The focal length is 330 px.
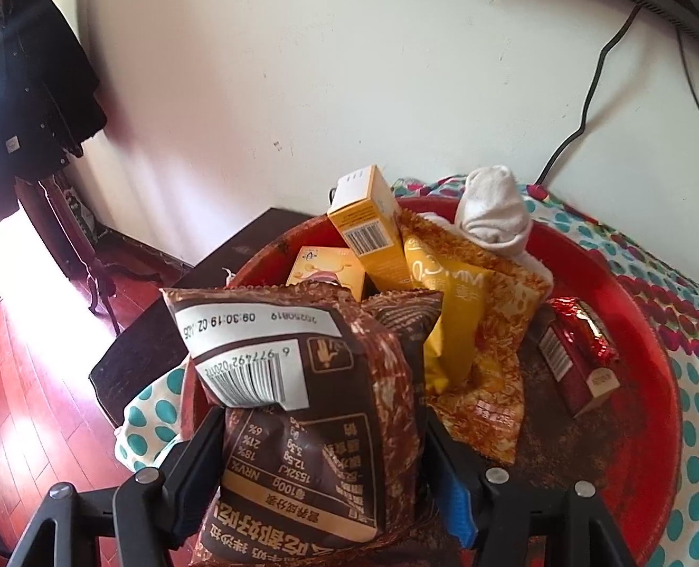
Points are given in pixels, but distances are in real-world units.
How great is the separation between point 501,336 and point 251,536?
179mm

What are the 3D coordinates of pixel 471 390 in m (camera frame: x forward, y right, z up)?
(0.168, 0.070, -0.059)

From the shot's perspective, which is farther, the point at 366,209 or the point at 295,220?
the point at 295,220

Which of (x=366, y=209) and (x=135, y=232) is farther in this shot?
(x=135, y=232)

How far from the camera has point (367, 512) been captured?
74mm

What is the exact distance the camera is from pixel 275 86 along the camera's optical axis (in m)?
0.482

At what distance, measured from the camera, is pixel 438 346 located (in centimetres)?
15.5

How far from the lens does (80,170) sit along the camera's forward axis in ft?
4.142

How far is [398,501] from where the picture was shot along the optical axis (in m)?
0.079

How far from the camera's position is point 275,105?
51.0 centimetres

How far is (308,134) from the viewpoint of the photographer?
1.711 feet

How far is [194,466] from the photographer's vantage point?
67mm

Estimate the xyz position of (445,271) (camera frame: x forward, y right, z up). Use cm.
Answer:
(17.2, 5.2, 0.7)

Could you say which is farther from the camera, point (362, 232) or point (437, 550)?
point (362, 232)

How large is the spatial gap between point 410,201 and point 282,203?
44.6cm

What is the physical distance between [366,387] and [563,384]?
0.554 feet

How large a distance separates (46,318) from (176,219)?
3.556 ft

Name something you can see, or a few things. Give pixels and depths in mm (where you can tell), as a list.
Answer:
- snack bag [305,411]: 80 mm
- basin [644,337]
